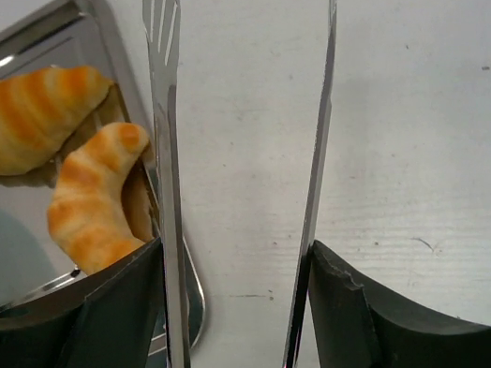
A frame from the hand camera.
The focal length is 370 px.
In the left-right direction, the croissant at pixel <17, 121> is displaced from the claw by 17.3 cm left.
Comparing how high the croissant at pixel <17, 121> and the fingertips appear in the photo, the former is higher.
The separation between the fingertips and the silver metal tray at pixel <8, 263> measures 23.9 cm.
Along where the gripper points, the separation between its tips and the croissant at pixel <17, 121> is 14.4 cm.
